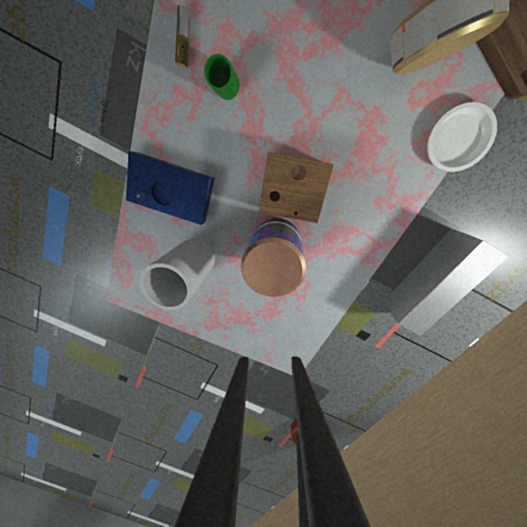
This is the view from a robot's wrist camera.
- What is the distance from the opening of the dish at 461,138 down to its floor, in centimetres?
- About 1 centimetre.
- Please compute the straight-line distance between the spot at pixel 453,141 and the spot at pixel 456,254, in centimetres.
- About 14 centimetres.
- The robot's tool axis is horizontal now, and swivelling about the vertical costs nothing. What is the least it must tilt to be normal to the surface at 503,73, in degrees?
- About 0°.
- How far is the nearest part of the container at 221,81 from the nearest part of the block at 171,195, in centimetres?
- About 9 centimetres.
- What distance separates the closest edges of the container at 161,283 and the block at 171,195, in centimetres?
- About 3 centimetres.
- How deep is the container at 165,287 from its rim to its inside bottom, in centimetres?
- About 10 centimetres.
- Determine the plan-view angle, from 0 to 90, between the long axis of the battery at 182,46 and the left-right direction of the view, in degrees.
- About 78°.
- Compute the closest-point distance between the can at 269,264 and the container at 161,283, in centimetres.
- About 7 centimetres.
